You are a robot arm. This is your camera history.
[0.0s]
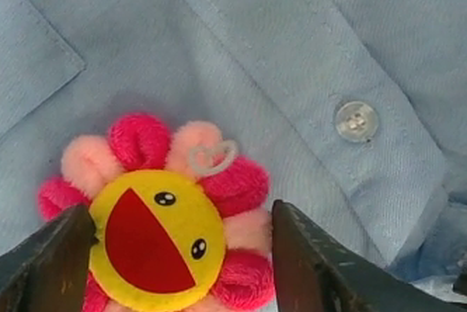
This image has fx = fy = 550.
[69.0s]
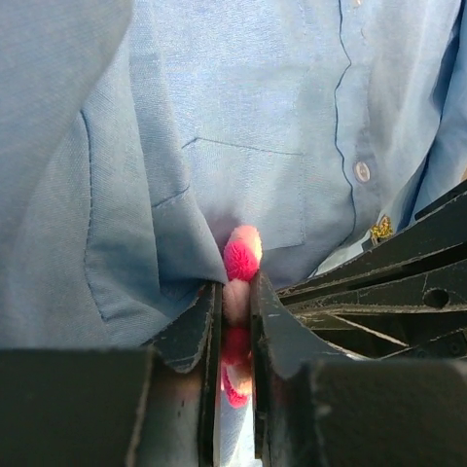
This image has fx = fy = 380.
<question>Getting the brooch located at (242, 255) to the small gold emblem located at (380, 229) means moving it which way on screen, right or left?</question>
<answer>right</answer>
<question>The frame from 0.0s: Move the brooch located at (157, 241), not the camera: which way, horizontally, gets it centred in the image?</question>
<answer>right</answer>
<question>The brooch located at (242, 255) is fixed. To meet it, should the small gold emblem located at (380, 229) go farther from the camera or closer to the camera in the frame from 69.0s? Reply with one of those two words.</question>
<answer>closer</answer>
